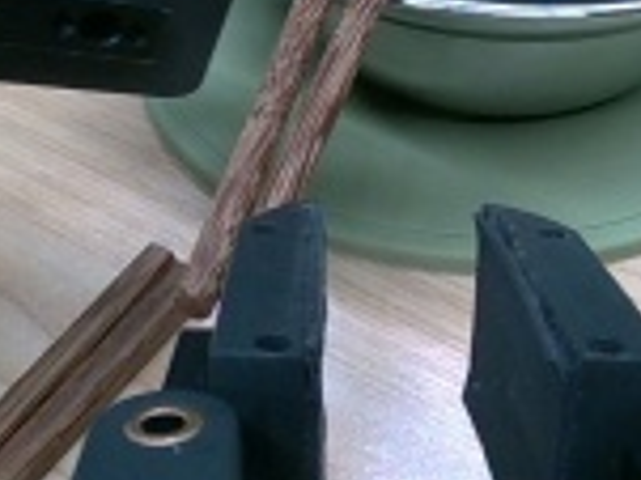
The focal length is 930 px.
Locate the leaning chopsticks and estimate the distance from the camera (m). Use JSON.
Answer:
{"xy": [341, 2], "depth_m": 0.138}

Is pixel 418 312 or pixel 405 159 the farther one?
pixel 405 159

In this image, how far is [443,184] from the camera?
0.609 feet

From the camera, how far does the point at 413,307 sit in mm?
171

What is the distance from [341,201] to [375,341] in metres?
0.03

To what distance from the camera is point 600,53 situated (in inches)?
6.66

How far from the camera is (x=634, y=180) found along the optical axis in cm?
18.3

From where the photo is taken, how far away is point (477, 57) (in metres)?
0.17

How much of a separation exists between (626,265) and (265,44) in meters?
0.10

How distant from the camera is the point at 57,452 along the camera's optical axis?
0.500 feet

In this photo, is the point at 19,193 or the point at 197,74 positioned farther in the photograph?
the point at 19,193

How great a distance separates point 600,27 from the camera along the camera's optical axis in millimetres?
151

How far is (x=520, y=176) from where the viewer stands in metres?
0.18

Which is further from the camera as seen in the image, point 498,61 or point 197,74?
point 498,61

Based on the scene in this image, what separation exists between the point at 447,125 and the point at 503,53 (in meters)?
0.03

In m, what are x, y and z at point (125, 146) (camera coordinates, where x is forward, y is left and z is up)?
(0.205, 0.043, 0.021)

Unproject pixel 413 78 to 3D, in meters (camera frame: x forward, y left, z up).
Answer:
(0.184, -0.019, 0.032)

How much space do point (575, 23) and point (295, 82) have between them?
52 mm
